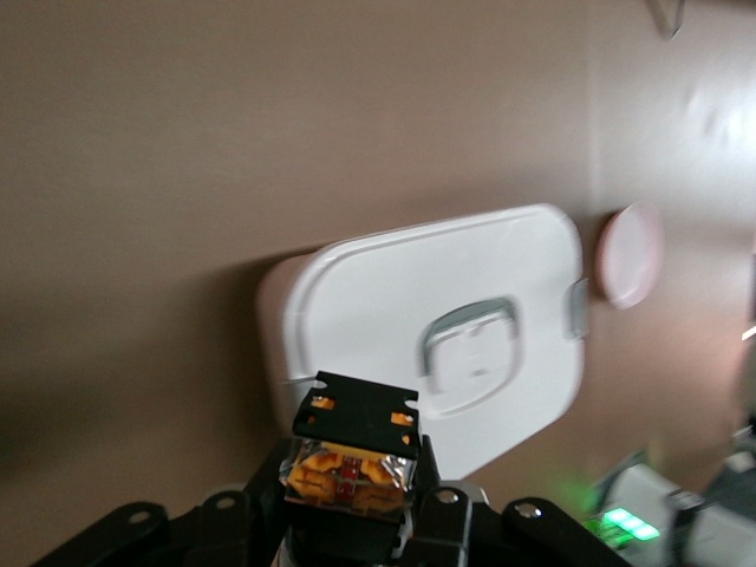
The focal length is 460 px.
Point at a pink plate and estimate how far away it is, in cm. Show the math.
Pixel: (630, 253)
Endpoints: (629, 207), (629, 307)
Size in pixels = 307 - 207 = 100 px
True size ≈ 18.2 cm
Depth = focal length * true size / size in pixels = 460 * 18.2 / 100 = 83.7 cm
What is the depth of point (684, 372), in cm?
105.6
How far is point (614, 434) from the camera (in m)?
0.90
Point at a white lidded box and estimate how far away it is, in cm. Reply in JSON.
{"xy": [390, 308], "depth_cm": 35.3}
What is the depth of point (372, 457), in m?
0.13
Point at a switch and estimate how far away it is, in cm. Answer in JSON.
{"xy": [351, 474], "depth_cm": 12.4}
